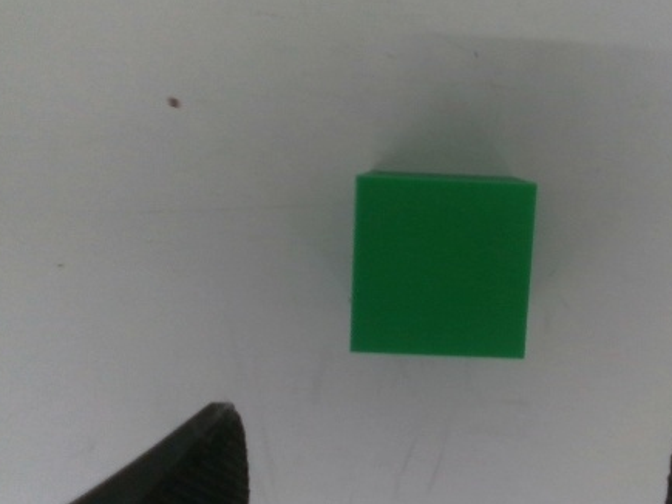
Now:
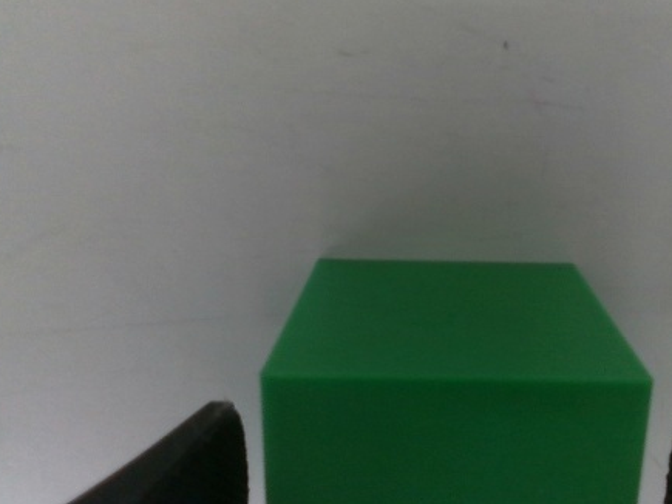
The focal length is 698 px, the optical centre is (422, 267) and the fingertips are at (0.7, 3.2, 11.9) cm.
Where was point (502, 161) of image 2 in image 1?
[474, 117]
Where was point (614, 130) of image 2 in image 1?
[535, 102]
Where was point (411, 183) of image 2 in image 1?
[423, 128]
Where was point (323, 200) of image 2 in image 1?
[374, 136]
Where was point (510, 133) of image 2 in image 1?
[478, 102]
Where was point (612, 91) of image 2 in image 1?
[534, 81]
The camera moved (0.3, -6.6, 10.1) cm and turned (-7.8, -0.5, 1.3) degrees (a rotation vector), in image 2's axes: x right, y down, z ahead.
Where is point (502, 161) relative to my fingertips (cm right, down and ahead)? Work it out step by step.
In image 1: (474, 117)
Lens distortion: small
Corrected for the turn = (474, 117) rotated by (7.8, 0.5, -1.3) degrees = (478, 13)
Parallax in y = 13 - 161 = -148 px
Pixels from centre = 13 - 267 = -254 px
Depth = (focal length × move down - pixels from centre × move ahead) / parallax = (698 × (-6.6) - (-254) × 10.1) / (-148) = (-4606.8 - (-2565.4)) / (-148) = -2041.4 / (-148) = 13.8 cm
Right of the camera = (x - centre x) × depth / focal length = (502 - 422) × 13.8 / 698 = 1.6 cm
Down from the camera = (y - centre y) × depth / focal length = (161 - 267) × 13.8 / 698 = -2.1 cm
Offset = (right, down, depth) - fingertips = (1.6, -2.1, 13.8) - (0.7, 3.2, 11.9) = (0.9, -5.3, 1.9) cm
Would the fingertips close on that exact spot? no
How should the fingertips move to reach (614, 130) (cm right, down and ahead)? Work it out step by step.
In image 1: (535, 102)
Lens distortion: small
Corrected for the turn = (535, 102) rotated by (7.8, 0.5, -1.3) degrees = (541, -5)
Parallax in y = -5 - 130 = -135 px
Pixels from centre = -5 - 267 = -272 px
Depth = (focal length × move down - pixels from centre × move ahead) / parallax = (698 × (-6.6) - (-272) × 10.1) / (-135) = (-4606.8 - (-2747.2)) / (-135) = -1859.6 / (-135) = 13.8 cm
Right of the camera = (x - centre x) × depth / focal length = (614 - 422) × 13.8 / 698 = 3.8 cm
Down from the camera = (y - centre y) × depth / focal length = (130 - 267) × 13.8 / 698 = -2.7 cm
Offset = (right, down, depth) - fingertips = (3.8, -2.7, 13.8) - (0.7, 3.2, 11.9) = (3.1, -5.9, 1.9) cm
Would the fingertips close on that exact spot? no
